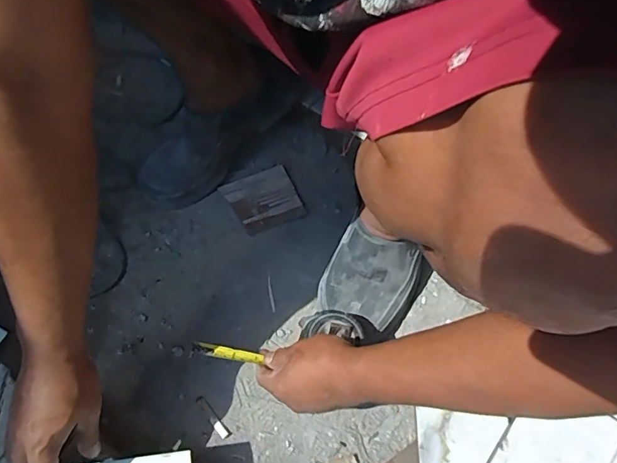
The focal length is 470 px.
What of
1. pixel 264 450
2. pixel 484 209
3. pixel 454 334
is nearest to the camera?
pixel 484 209

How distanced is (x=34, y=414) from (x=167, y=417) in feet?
0.66

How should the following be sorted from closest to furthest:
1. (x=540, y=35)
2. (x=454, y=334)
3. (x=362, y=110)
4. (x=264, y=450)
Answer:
(x=540, y=35), (x=362, y=110), (x=454, y=334), (x=264, y=450)

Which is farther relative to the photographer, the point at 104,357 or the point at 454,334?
the point at 104,357

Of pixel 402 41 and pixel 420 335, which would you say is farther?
pixel 420 335

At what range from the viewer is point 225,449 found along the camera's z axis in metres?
0.54

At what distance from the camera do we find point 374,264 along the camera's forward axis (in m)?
0.58

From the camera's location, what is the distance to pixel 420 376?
0.38 meters

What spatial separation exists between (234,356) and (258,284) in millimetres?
125

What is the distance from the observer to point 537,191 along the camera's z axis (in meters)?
0.17

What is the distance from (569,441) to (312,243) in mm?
348

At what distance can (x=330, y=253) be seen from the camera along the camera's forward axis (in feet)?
2.14

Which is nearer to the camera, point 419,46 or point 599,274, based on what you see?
point 599,274

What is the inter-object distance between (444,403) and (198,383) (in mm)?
302

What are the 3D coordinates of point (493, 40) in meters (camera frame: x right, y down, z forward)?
(0.060, -0.064, 0.180)

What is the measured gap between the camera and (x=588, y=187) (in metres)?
0.16

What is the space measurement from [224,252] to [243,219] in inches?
2.22

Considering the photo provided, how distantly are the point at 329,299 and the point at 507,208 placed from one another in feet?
1.41

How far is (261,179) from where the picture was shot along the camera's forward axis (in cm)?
69.9

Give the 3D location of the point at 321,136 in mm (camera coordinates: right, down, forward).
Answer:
(13, -139, 726)

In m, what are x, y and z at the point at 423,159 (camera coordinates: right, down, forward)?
(0.048, -0.031, 0.224)

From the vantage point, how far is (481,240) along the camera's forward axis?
192mm

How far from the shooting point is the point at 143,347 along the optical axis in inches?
22.44
